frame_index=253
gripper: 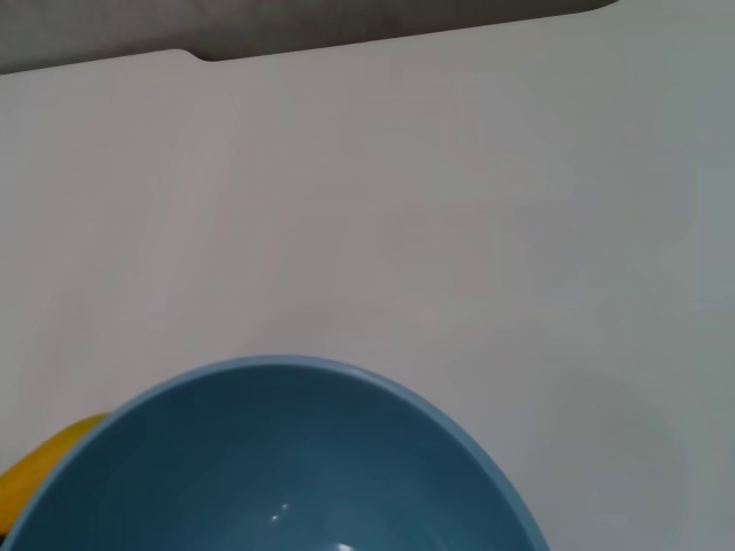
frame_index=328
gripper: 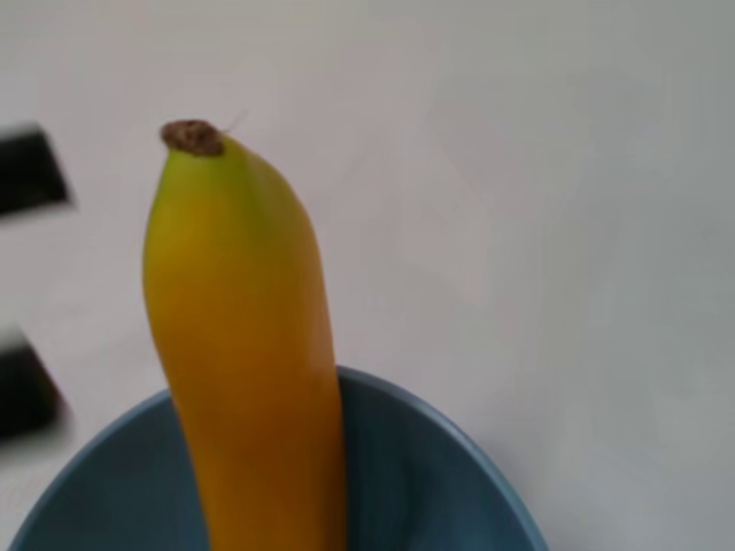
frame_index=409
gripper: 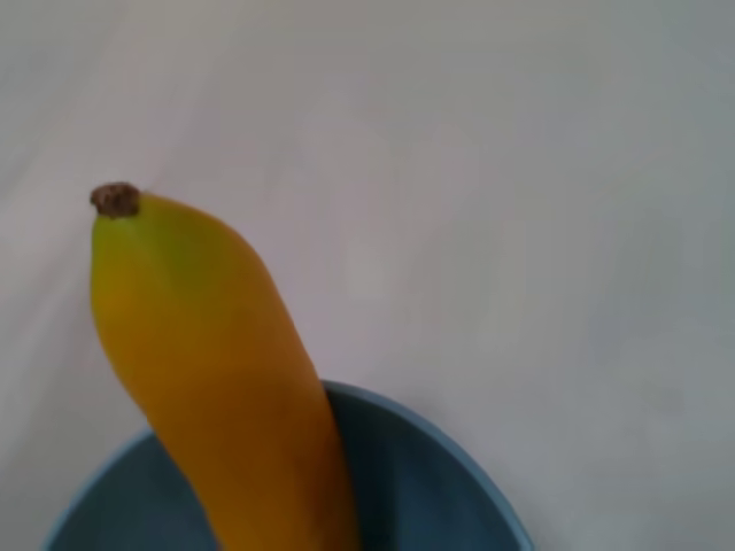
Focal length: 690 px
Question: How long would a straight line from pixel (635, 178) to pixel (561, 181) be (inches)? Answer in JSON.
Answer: {"value_in": 1.1}

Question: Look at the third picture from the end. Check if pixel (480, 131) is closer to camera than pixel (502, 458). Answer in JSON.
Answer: {"value": false}

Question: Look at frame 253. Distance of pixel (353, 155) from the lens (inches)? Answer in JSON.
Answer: {"value_in": 17.5}

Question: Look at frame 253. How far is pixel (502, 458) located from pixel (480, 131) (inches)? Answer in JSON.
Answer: {"value_in": 8.1}

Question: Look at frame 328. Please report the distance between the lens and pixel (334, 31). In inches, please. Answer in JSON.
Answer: {"value_in": 16.0}

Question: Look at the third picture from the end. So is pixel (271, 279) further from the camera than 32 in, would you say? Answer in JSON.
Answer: {"value": false}

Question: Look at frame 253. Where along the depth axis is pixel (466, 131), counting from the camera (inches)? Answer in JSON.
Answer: {"value_in": 16.8}

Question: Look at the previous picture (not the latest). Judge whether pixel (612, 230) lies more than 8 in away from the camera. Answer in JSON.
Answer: {"value": true}

